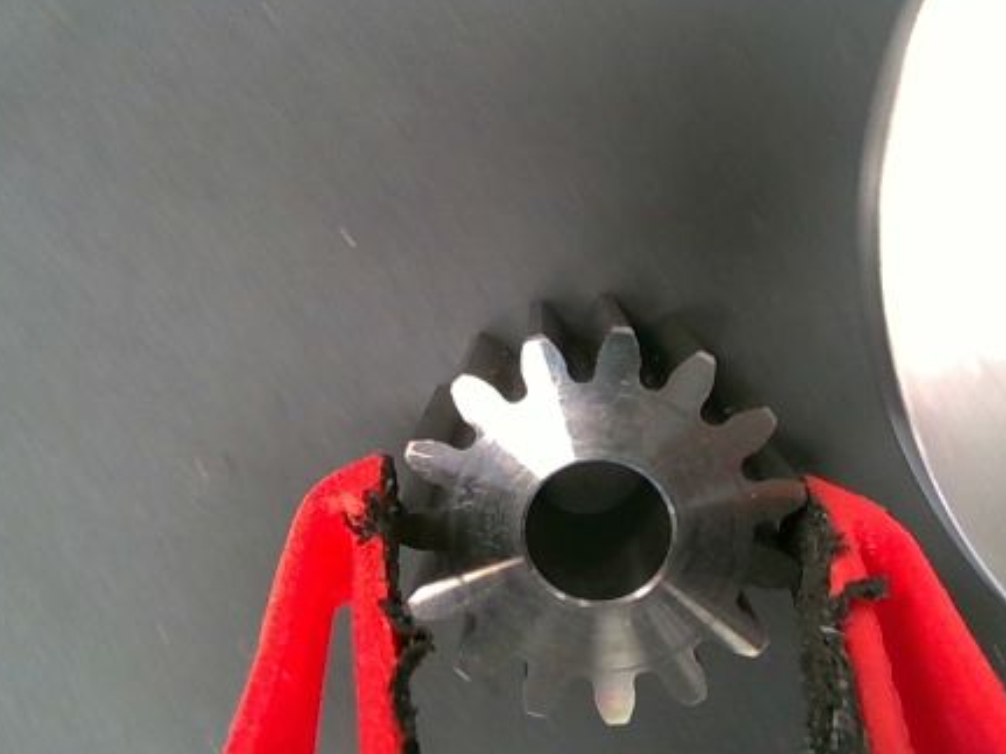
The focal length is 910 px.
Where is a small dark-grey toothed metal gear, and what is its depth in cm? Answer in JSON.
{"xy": [596, 517], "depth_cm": 9.4}
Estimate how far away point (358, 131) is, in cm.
11.2
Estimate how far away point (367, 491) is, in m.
0.089
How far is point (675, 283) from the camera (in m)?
0.111
